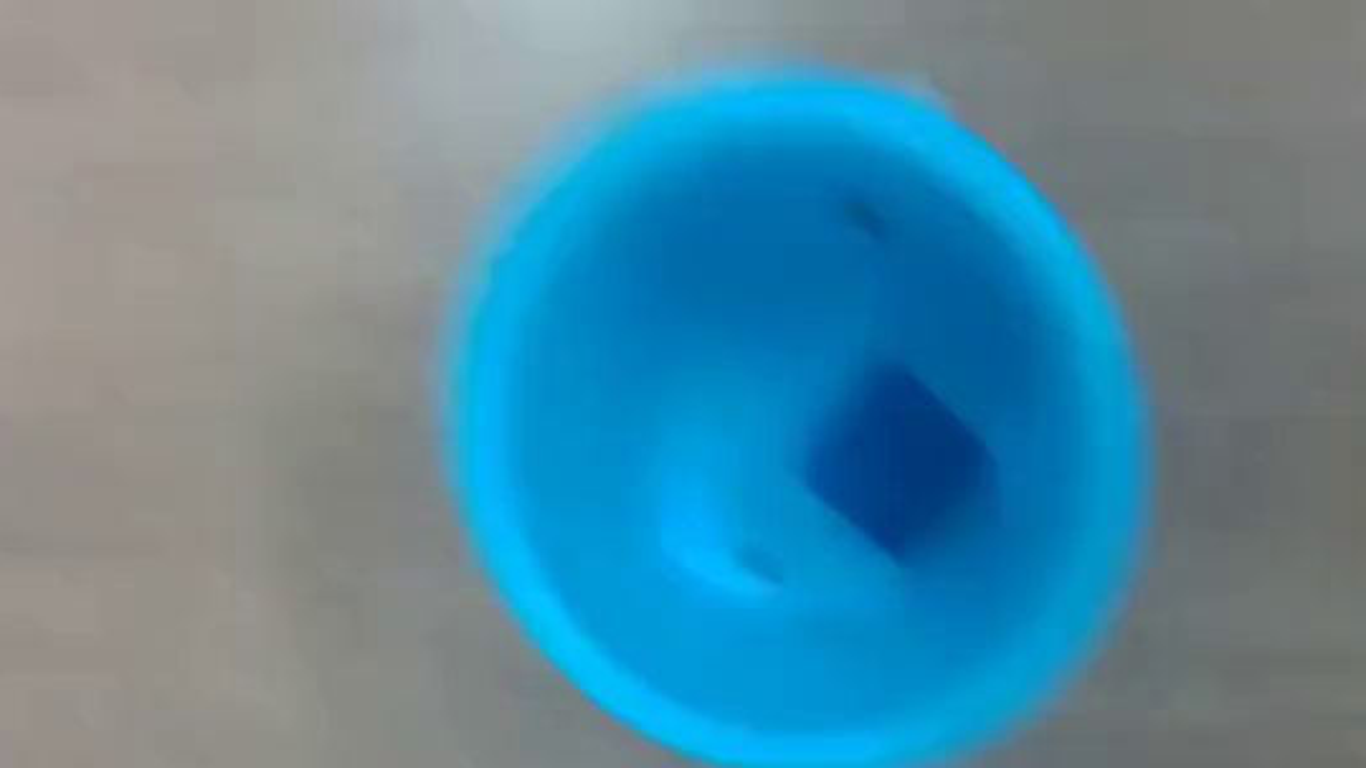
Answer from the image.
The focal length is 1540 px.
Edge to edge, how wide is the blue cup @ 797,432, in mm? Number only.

99

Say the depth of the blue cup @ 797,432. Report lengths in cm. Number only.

29.1

